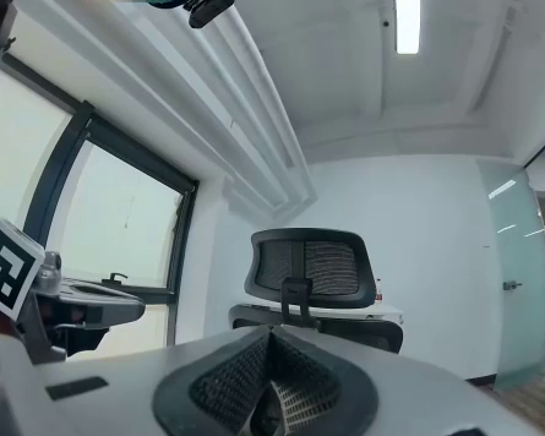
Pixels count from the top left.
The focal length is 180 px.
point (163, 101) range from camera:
35 inches
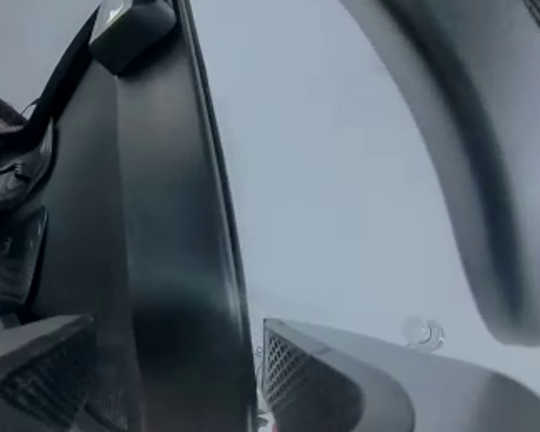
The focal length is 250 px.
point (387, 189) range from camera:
32 inches
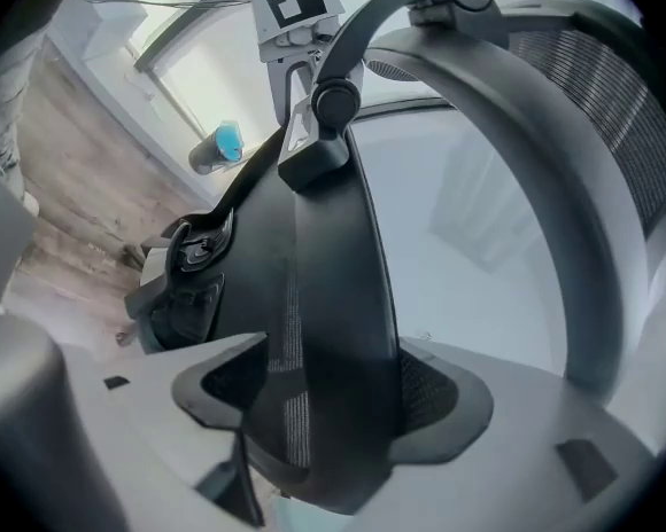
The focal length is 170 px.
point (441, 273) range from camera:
55 inches
